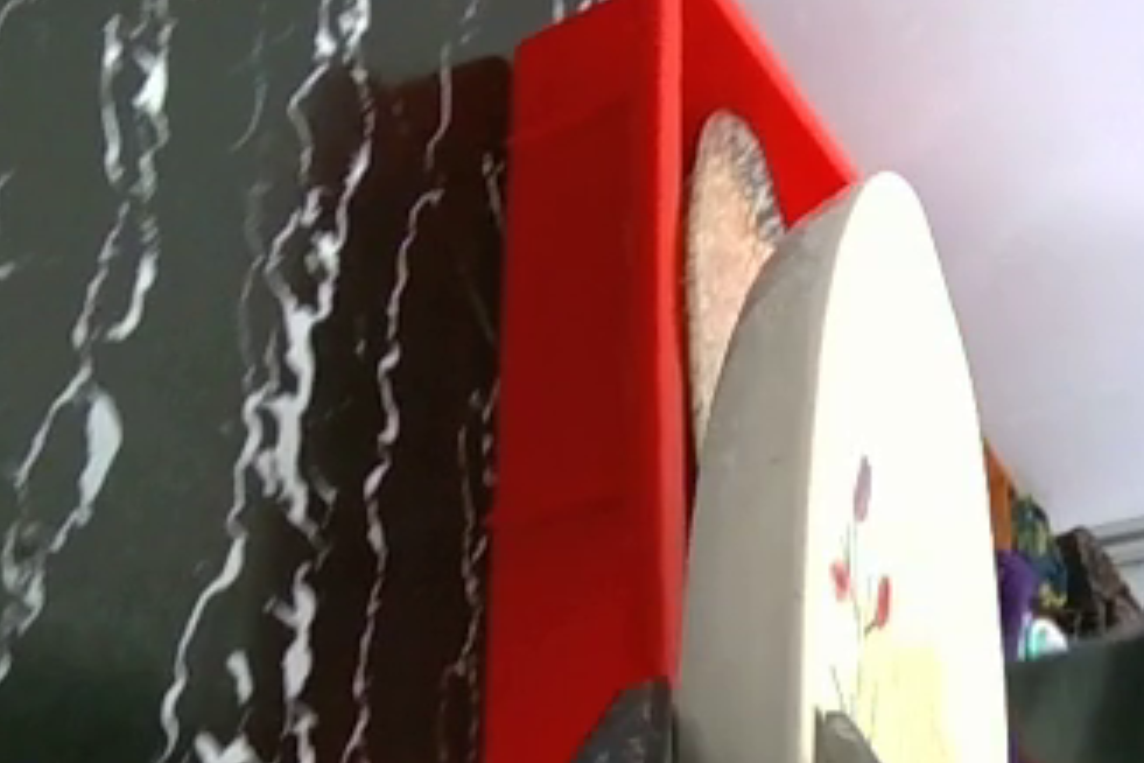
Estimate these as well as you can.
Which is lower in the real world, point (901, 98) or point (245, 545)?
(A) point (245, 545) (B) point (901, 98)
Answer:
A
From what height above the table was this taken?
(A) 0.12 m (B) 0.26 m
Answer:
B
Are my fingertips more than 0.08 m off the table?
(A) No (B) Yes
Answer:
B
